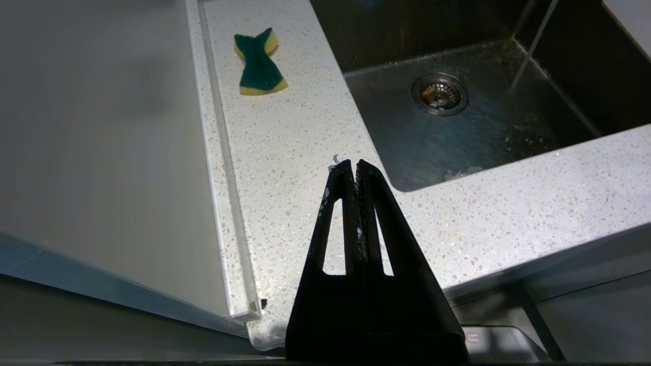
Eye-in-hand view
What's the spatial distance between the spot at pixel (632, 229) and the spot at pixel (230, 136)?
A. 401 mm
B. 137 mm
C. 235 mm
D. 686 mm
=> A
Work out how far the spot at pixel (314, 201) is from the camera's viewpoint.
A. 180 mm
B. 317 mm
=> B
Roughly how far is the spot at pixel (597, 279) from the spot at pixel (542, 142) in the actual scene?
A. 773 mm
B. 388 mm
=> B
